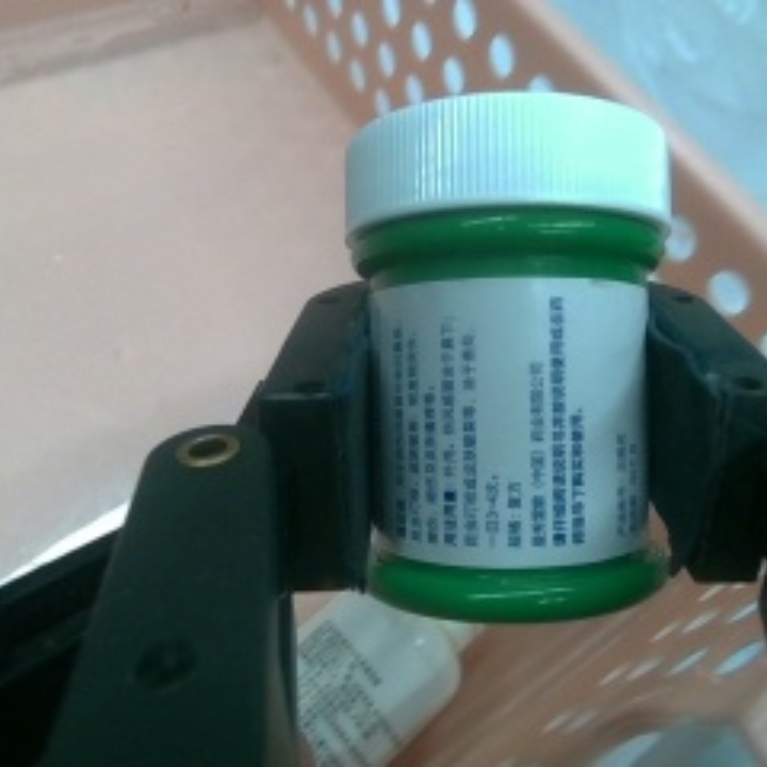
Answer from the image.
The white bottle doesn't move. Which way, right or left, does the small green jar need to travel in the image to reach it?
left
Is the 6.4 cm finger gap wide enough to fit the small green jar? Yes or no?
yes
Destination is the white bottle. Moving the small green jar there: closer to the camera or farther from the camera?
farther
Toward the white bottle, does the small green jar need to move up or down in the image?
down
